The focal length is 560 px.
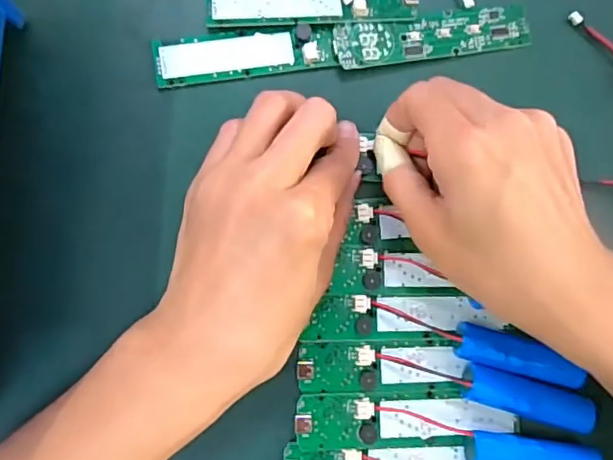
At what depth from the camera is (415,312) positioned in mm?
295

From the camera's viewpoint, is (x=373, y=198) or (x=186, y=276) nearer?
(x=186, y=276)

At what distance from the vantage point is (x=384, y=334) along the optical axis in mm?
293

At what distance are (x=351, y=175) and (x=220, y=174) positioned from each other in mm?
67

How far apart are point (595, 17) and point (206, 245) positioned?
0.844ft

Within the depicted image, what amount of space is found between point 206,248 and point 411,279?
0.370 ft

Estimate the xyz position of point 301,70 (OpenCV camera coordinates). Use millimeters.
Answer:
(-2, -88, 301)

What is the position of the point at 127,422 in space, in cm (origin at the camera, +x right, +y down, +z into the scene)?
(-7.2, 7.7, 23.6)

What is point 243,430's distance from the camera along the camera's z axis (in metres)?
0.29

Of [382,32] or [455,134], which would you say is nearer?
[455,134]

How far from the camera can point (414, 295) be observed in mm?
295

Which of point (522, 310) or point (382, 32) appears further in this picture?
point (382, 32)

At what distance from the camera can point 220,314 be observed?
9.20 inches

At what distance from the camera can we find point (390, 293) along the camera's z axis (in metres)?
0.29

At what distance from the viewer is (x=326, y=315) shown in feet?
0.96

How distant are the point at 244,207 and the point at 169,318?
0.199 ft

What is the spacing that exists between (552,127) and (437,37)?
0.09 meters

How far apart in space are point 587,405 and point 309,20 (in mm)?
248

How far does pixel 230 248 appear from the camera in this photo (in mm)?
234

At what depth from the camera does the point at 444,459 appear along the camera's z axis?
29.1 cm

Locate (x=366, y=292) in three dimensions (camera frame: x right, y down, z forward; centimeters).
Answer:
(3.2, 3.1, 29.2)
